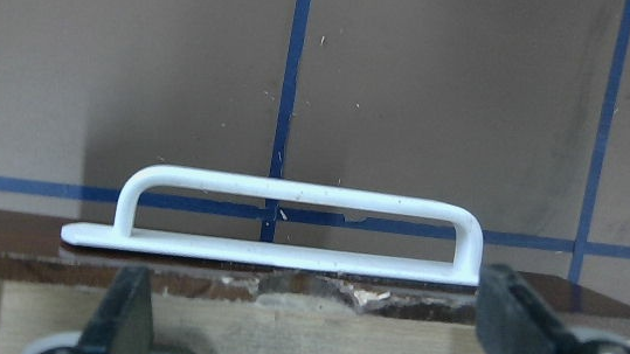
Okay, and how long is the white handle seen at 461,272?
~6.5 in
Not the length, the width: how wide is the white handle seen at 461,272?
~1.4 in
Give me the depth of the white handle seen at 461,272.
~9.8 in
